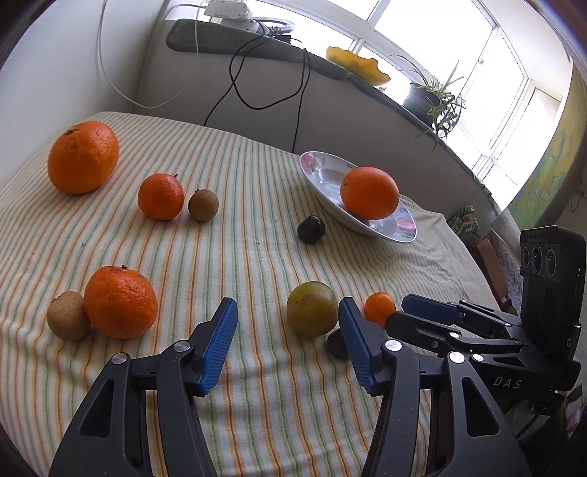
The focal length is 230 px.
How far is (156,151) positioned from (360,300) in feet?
0.860

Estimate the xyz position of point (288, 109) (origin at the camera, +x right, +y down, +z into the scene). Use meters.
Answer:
(-0.002, -0.314, 0.458)

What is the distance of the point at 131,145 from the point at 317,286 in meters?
0.257

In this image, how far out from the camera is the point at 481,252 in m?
0.673

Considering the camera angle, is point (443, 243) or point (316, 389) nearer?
point (316, 389)

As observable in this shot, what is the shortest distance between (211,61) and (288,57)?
0.549 ft

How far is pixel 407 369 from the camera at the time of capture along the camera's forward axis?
0.197 ft

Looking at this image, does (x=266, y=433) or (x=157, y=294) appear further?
(x=157, y=294)

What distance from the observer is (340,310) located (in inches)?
4.52

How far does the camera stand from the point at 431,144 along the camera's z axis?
1.811 feet

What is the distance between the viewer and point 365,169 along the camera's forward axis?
24.3 cm

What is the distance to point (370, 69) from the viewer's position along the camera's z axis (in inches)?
15.45

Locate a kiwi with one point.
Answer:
(68,320)

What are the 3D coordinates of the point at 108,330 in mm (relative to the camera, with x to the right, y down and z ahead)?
(-83, 39, 73)

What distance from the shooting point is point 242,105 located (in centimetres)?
43.4

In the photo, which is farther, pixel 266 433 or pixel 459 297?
pixel 459 297

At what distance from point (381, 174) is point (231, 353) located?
237 mm

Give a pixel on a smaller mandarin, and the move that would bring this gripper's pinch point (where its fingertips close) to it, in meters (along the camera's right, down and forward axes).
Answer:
[160, 196], offset (-0.091, -0.068, 0.008)

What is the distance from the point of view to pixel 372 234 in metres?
0.216
